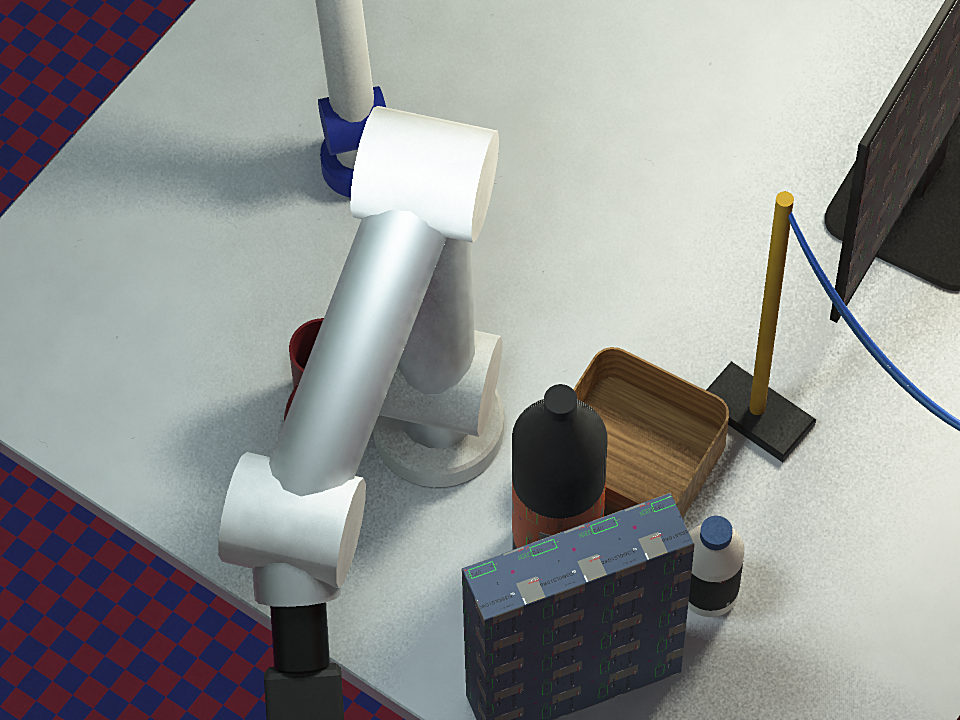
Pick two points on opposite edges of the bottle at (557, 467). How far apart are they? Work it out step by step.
Actual size ≈ 8.5 cm
Endpoints: (512, 467), (605, 467)
Size in pixels = 605 - 512 = 93 px
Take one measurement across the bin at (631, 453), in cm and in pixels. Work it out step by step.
Actual size ≈ 15.2 cm
Endpoints: (604, 508), (671, 373)
Size in pixels = √((671 - 604)² + (508 - 373)²) = 151 px
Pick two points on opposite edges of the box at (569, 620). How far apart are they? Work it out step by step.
Actual size ≈ 22.9 cm
Endpoints: (465, 659), (690, 577)
Size in pixels = √((690 - 465)² + (659 - 577)²) = 239 px
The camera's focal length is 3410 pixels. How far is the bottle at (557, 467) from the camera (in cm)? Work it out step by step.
Distance from the camera = focal length × actual size / size in pixels = 3410 × 8.5 / 93 = 311.7 cm
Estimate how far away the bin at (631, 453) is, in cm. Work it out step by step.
Distance from the camera = focal length × actual size / size in pixels = 3410 × 15.2 / 151 = 343.3 cm
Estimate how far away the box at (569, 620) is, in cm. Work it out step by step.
Distance from the camera = focal length × actual size / size in pixels = 3410 × 22.9 / 239 = 326.7 cm
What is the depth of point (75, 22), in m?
4.517
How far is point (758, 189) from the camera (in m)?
3.521
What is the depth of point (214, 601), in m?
4.114
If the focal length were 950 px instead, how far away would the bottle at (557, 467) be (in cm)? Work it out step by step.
Distance from the camera = focal length × actual size / size in pixels = 950 × 8.5 / 93 = 86.8 cm
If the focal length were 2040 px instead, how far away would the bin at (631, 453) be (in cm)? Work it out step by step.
Distance from the camera = focal length × actual size / size in pixels = 2040 × 15.2 / 151 = 205.4 cm
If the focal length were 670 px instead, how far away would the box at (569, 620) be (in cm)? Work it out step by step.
Distance from the camera = focal length × actual size / size in pixels = 670 × 22.9 / 239 = 64.2 cm
